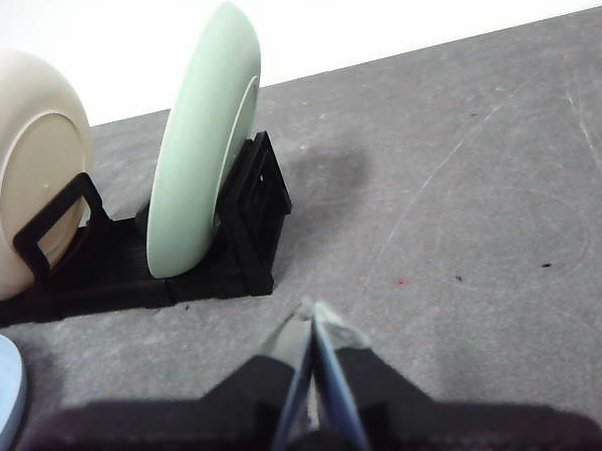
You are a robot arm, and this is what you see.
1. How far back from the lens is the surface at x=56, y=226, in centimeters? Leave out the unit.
38.5
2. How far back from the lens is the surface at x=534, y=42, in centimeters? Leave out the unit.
58.9
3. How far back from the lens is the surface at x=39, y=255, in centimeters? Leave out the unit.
35.5
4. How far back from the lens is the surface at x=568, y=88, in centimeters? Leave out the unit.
45.9
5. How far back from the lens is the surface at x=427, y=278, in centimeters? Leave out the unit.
29.6
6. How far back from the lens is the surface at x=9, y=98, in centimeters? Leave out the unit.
30.9
